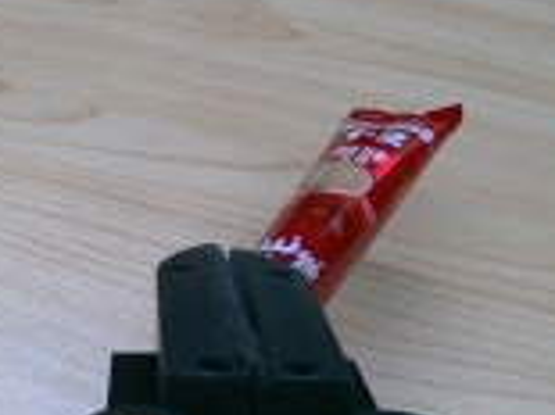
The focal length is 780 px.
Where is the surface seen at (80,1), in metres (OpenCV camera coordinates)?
(-0.071, -0.073, 0.278)

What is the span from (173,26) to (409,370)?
148 millimetres

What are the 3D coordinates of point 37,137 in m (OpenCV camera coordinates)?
(-0.072, -0.021, 0.228)

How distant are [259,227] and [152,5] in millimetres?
110

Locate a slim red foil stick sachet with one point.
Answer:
(356, 194)

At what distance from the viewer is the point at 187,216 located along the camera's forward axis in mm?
212

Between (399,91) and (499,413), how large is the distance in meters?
0.11

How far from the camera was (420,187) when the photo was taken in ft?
0.75

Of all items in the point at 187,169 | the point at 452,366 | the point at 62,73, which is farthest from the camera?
the point at 62,73

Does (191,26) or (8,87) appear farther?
(191,26)

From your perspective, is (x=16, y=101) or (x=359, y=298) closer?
(x=359, y=298)

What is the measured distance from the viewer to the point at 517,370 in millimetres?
189

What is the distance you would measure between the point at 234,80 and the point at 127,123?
0.04m

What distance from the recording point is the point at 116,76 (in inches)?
9.85

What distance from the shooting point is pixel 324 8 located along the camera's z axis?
28.7cm

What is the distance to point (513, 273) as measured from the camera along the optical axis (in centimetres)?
20.9

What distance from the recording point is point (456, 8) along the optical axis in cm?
29.2

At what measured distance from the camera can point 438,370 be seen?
186 mm
